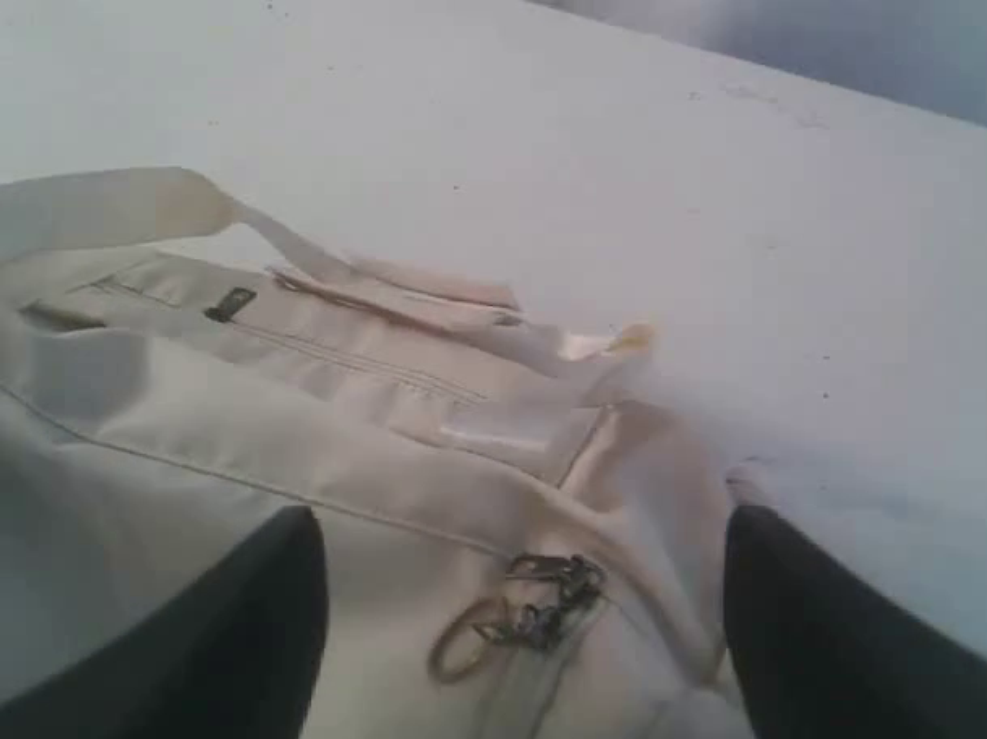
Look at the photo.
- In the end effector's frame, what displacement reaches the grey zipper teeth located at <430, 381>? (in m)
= 0.040 left, 0.070 down, 0.250 forward
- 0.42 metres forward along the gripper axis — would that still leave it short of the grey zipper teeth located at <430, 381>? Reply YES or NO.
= NO
